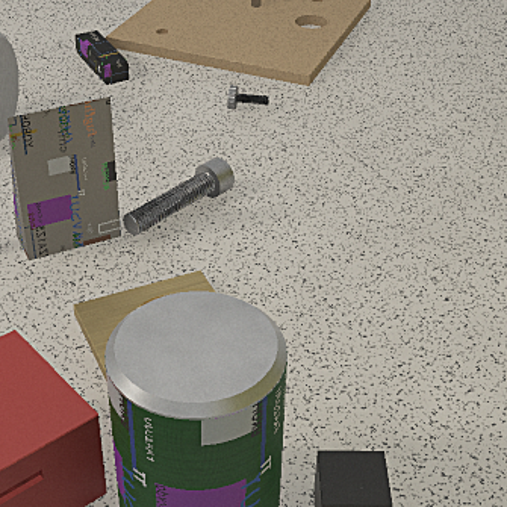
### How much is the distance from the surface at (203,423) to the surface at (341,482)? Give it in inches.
4 inches

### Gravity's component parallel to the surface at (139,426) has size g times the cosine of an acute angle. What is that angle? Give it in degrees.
0°

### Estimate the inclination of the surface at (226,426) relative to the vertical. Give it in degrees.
0°

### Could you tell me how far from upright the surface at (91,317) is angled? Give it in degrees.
89°

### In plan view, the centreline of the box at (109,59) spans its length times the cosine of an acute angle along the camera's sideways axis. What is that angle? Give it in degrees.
61°

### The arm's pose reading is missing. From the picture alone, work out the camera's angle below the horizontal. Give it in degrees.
37°

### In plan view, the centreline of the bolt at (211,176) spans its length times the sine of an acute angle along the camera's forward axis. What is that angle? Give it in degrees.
48°

